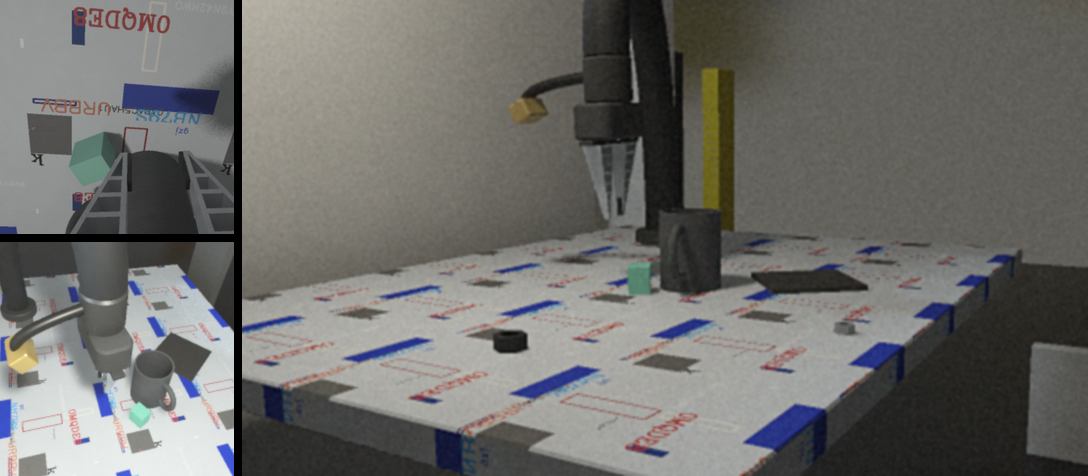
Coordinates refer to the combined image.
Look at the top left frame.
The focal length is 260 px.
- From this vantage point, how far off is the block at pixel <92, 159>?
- It's roughly 209 mm from the lens.
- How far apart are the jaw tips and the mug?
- approx 65 mm
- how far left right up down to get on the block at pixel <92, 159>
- Translate 44 mm to the left and 43 mm down.
